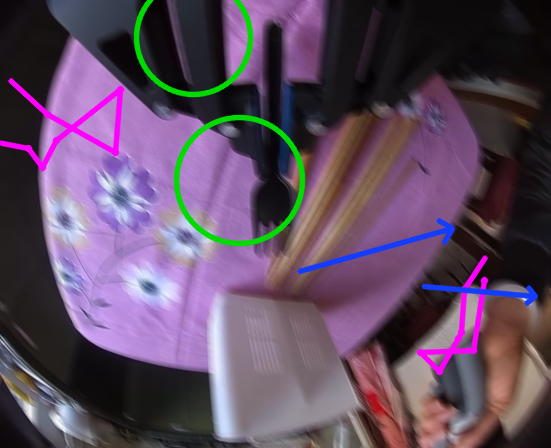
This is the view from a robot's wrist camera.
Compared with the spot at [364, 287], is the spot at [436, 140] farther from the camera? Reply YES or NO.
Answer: NO
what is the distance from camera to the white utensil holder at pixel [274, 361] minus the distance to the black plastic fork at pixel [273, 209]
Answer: 3.5cm
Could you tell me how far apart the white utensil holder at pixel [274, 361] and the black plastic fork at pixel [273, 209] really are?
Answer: 13.5cm
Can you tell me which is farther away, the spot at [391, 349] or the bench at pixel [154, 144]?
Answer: the spot at [391, 349]
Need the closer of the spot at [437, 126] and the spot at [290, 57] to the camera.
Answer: the spot at [290, 57]
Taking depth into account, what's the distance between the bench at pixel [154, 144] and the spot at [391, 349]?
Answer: 240.0cm
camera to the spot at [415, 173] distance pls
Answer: 21.7cm
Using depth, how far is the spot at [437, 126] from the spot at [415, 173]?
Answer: 7.3cm
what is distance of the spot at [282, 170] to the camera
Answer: 11.2cm
